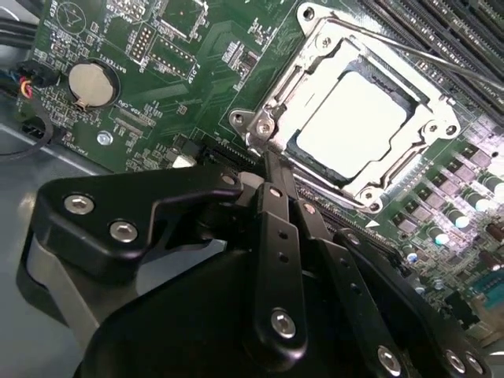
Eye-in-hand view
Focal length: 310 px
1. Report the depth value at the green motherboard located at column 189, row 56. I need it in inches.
About 6 in
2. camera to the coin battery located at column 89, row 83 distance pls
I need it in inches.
About 6 in
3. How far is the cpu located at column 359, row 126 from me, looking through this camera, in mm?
About 154 mm
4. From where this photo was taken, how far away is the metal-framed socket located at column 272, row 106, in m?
About 0.15 m
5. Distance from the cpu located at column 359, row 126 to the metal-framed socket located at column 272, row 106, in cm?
About 4 cm
